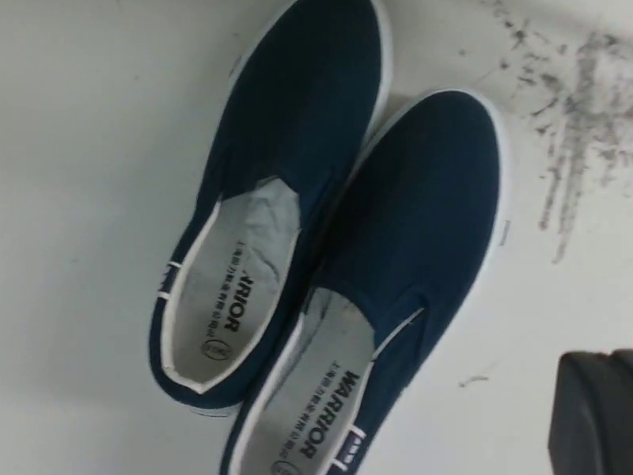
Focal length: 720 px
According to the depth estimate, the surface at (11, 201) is 45cm from the camera.
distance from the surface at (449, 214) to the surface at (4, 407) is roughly 28cm
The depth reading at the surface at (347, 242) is 37cm.
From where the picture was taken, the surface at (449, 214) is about 39cm away.
